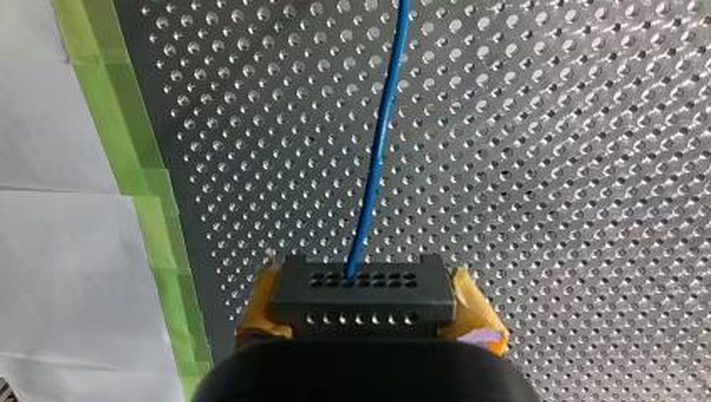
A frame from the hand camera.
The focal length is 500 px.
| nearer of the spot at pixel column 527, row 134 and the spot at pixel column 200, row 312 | spot at pixel column 527, row 134 |
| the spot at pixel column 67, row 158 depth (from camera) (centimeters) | 45.5 |
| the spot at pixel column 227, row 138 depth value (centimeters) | 42.7 |
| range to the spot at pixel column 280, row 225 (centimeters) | 46.8 |
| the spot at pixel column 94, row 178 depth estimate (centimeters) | 46.2 |
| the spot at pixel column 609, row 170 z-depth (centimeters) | 41.1 |
